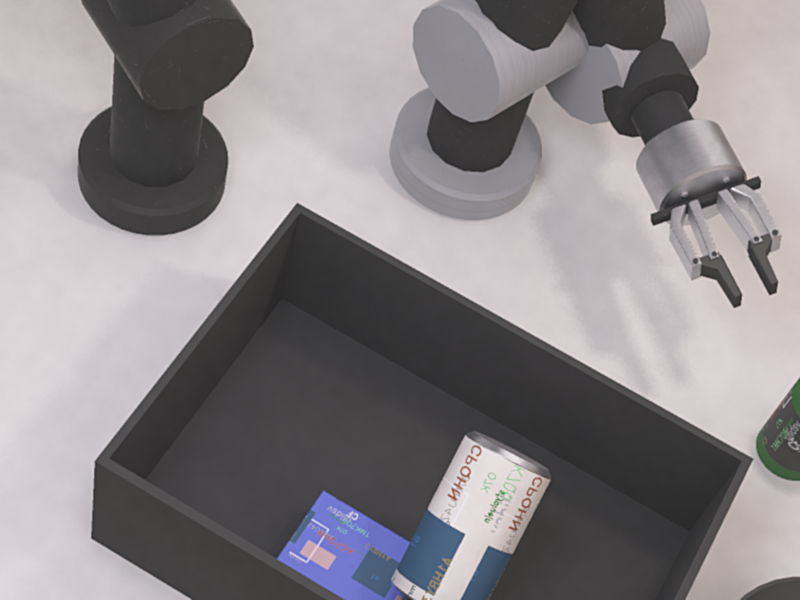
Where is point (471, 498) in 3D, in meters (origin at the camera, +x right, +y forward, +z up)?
(0.048, 1.108, -0.134)

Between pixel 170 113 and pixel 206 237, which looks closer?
pixel 170 113

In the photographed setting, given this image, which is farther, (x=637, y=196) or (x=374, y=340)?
(x=637, y=196)

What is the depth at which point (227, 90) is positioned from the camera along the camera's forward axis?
142.5 centimetres

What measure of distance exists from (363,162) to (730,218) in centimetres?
32.8

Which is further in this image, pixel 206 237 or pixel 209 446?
pixel 206 237

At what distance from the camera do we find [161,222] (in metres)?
1.310

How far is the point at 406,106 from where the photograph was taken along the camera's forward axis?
1405mm

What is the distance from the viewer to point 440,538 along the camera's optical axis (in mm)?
1111

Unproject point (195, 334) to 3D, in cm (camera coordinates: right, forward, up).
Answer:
(-14.2, 114.5, -2.4)

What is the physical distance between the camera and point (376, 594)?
1158 mm

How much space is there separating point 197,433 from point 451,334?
204 millimetres

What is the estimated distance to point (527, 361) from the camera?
1.210 meters

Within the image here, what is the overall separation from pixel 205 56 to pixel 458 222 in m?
0.305

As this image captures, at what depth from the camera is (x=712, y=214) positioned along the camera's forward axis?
128.9 cm

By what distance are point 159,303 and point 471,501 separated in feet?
1.083

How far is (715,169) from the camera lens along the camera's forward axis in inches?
48.65
